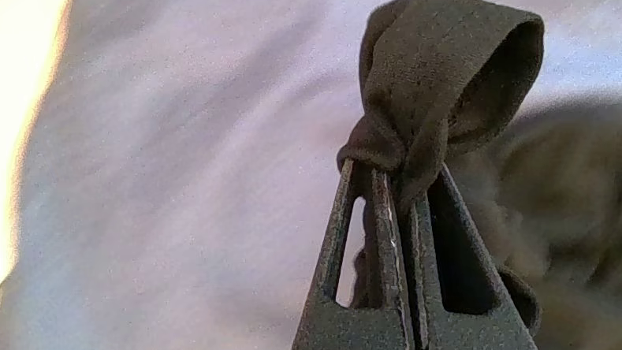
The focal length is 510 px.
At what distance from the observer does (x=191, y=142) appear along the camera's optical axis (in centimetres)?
19.3

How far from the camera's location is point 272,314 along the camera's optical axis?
189 millimetres

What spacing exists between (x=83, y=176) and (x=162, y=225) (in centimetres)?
3.7

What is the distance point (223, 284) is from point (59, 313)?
62 mm

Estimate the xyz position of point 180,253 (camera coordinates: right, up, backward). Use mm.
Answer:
(-47, -29, -193)

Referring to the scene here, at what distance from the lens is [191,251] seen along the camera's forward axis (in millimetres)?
192

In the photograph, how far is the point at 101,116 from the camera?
19.7cm

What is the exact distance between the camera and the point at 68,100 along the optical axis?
7.86 inches

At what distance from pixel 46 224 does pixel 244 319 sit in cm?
8.4

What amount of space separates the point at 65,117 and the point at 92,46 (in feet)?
0.096

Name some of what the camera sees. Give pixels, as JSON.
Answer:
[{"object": "garment", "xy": [449, 61]}]

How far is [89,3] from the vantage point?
19.6 cm

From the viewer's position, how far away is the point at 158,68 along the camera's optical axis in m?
0.192

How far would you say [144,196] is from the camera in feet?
0.644

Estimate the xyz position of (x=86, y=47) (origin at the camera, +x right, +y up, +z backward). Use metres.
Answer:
(-0.083, 0.047, -0.194)
